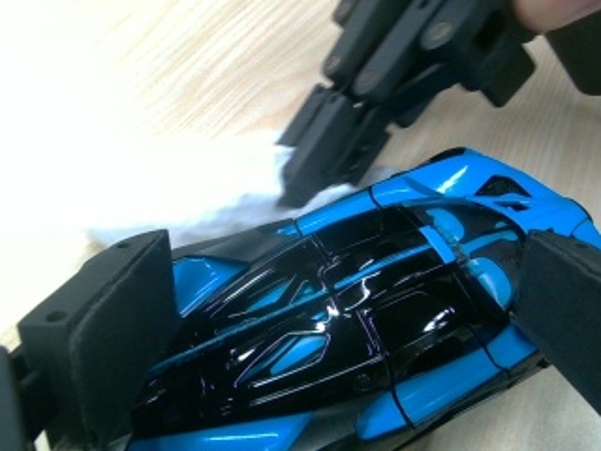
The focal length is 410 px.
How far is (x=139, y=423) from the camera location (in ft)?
0.250

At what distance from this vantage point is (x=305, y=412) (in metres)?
0.083

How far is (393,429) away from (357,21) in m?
0.110

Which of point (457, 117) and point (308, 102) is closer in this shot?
point (308, 102)

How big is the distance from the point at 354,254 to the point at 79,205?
0.108 meters

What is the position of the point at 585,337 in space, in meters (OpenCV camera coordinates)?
(0.048, 0.019, 0.067)

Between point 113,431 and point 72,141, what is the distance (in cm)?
14.6

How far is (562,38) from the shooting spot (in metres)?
0.142

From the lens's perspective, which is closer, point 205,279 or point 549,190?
point 205,279

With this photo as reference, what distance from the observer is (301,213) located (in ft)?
0.409

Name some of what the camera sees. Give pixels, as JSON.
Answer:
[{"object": "wipe", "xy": [190, 185]}]

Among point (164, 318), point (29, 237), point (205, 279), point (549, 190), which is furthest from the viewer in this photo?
point (29, 237)

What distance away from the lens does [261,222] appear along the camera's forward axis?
0.125 metres

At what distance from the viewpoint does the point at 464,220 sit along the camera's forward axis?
0.371 ft

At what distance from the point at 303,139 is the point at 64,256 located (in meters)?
0.090

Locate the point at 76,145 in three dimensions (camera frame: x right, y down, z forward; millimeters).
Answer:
(-94, -33, 171)

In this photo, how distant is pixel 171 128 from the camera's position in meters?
0.176

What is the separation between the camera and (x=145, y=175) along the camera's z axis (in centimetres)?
15.8
